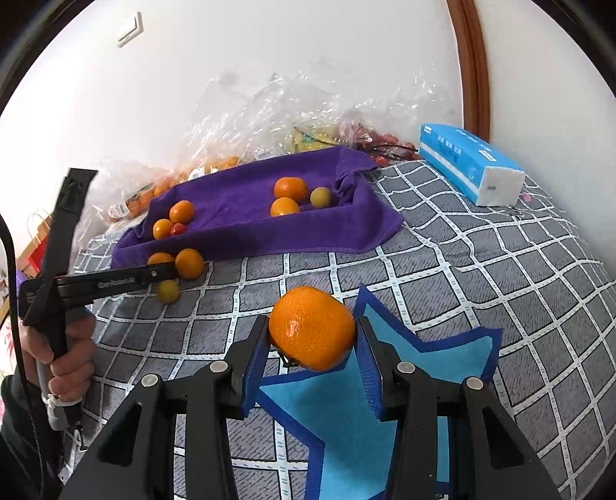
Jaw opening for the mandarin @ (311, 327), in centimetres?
4 cm, roughly.
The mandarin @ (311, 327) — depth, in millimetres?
97 mm or so.
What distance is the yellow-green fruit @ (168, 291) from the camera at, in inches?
About 8 in from the camera.
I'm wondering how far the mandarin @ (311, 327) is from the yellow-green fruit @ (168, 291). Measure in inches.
Somewhere around 7 in.
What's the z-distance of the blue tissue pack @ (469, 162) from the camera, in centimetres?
I'd say 21 cm.
